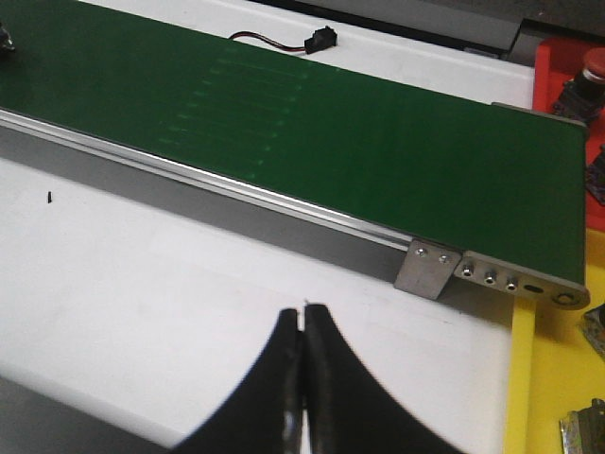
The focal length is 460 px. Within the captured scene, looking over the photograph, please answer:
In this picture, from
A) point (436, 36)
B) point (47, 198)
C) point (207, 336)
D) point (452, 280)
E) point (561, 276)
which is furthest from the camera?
point (436, 36)

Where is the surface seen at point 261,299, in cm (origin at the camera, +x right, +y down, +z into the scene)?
(-2.9, 6.4, 35.7)

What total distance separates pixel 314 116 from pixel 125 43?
0.19 m

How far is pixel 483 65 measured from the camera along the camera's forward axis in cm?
52.8

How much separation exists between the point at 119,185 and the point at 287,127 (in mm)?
165

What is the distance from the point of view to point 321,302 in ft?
1.17

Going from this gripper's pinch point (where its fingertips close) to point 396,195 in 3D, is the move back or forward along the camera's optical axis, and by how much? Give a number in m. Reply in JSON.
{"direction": "forward", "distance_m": 0.215}

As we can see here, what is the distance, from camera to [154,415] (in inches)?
12.06

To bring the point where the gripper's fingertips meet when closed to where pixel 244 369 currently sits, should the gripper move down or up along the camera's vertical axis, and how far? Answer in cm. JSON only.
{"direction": "down", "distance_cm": 7.5}

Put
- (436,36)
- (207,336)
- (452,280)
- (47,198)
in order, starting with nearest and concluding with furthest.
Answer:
(207,336) → (452,280) → (47,198) → (436,36)

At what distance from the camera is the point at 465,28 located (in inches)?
20.93

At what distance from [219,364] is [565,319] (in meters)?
0.26

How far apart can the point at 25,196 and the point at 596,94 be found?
0.52 m

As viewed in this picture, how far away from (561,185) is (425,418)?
19.1 cm

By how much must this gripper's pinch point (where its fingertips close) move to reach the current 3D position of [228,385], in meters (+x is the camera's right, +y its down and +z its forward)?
(-0.052, 0.084, 0.202)

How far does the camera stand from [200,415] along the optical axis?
0.31m

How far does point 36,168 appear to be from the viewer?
42.5 centimetres

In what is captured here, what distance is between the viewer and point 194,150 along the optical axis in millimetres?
347

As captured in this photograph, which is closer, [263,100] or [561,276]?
[561,276]

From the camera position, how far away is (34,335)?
1.097ft

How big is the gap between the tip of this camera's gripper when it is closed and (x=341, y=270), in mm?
260

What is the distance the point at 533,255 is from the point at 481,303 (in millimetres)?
70

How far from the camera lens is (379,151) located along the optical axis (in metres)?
0.35

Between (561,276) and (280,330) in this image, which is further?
(561,276)

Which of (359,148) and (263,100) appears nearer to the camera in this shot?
(359,148)

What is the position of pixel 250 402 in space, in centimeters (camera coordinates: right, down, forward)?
(-0.8, 2.9, 7.3)

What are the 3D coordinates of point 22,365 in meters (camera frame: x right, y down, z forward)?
(-0.190, 0.102, 0.322)
